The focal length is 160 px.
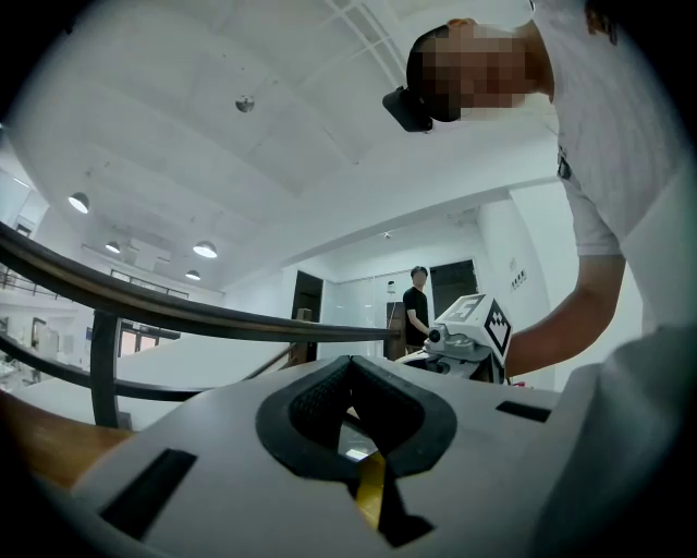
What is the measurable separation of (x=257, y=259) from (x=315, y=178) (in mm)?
2549

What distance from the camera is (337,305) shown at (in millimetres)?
4768

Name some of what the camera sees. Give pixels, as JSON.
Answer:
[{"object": "container", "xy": [370, 496]}]

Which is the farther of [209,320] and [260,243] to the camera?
[260,243]

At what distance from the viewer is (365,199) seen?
2.33 meters

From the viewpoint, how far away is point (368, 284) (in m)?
4.35

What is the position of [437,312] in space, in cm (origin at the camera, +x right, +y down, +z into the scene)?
(197.9, 77.6, 349.8)

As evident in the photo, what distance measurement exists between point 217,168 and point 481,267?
5984mm

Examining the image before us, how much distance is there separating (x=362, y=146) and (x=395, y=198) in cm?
147.4

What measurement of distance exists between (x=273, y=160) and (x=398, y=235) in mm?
3371

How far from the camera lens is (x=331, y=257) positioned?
5.01m

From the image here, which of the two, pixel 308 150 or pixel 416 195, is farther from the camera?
pixel 308 150

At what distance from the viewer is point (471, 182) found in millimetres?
1449

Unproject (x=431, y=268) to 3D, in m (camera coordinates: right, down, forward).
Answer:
(1.884, -0.234, 3.619)

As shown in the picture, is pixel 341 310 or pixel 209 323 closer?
pixel 209 323

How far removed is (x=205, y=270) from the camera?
16.561 feet

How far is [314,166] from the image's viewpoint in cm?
287.8

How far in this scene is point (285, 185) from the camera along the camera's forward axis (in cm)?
326.9
